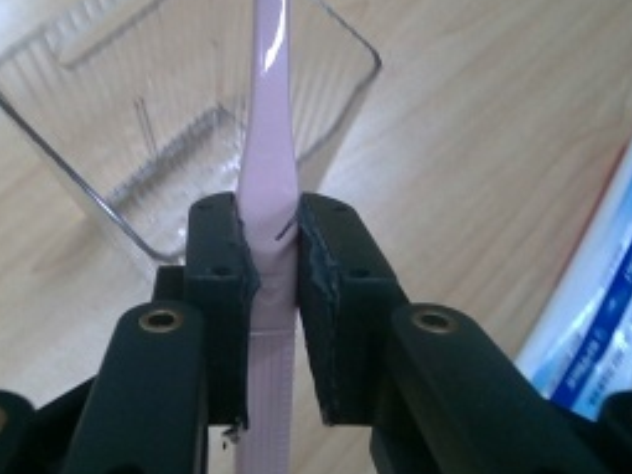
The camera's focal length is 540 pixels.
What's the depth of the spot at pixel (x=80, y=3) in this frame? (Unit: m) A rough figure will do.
Looks like 0.18 metres.
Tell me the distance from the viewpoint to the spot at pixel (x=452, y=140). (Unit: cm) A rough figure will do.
Estimated at 32 centimetres.
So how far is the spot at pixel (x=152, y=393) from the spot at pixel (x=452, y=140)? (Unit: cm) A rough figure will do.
About 28 centimetres, straight-line.
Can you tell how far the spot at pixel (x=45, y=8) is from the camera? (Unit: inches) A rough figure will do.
Roughly 12 inches.
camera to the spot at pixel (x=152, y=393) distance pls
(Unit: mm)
The camera is 60 millimetres from the spot at pixel (x=152, y=393).
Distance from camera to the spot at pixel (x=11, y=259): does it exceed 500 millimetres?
No.
